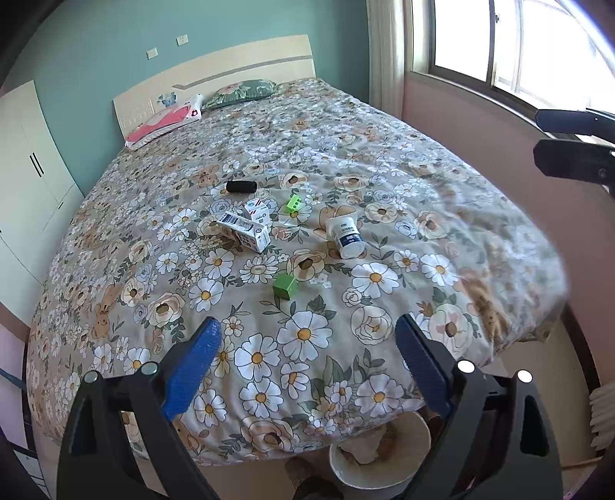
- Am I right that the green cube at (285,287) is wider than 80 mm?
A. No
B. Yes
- A.
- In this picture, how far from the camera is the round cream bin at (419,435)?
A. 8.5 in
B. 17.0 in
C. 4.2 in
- B.
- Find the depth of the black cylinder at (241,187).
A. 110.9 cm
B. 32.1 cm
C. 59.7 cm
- C.
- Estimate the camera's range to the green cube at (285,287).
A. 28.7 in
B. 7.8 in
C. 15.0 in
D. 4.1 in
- C.
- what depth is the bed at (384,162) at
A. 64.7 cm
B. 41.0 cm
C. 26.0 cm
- A.
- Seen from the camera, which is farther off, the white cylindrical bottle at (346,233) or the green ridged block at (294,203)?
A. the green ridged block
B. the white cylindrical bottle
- A.
